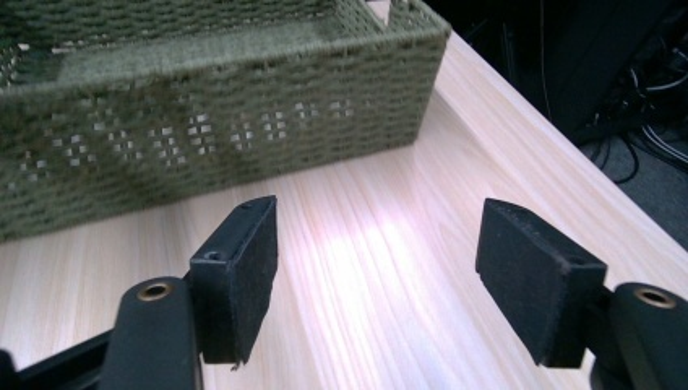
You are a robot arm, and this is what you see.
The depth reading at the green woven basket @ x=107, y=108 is twenty-one centimetres.
